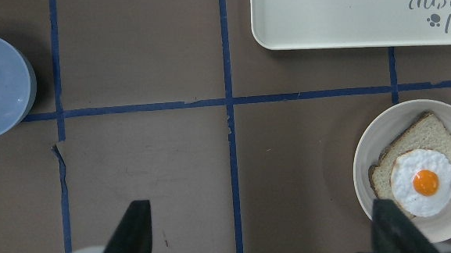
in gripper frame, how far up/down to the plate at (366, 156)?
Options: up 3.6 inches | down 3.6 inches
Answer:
down 3.6 inches
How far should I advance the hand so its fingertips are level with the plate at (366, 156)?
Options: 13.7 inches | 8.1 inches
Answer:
13.7 inches
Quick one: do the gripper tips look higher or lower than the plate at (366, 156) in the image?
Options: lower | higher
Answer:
lower
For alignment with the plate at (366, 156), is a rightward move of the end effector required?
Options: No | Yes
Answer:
Yes
